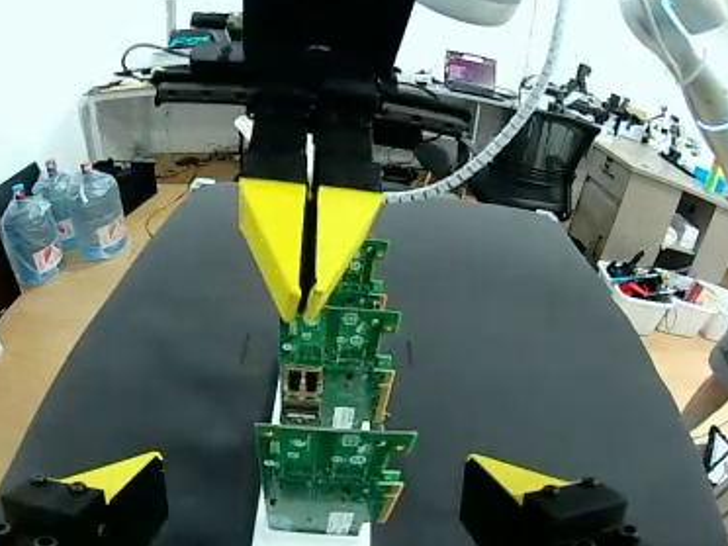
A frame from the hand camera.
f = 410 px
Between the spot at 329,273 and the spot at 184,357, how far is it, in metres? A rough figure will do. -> 0.31 metres.
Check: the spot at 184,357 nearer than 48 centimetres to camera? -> Yes.
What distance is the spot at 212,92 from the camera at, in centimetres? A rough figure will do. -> 16 centimetres.
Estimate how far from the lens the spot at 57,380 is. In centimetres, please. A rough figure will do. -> 31 centimetres.
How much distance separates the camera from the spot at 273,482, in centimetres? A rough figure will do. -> 17 centimetres.
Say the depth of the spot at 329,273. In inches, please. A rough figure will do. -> 5 inches.
